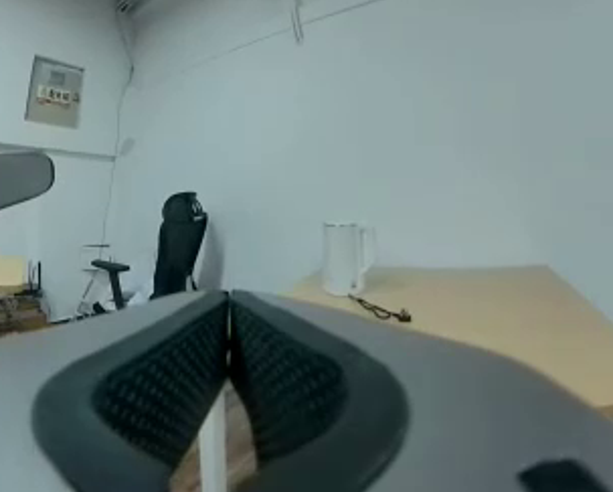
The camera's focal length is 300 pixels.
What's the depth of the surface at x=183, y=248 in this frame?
164 cm.

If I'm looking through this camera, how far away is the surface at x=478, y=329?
81 cm.

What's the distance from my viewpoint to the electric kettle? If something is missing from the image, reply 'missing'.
109 cm.

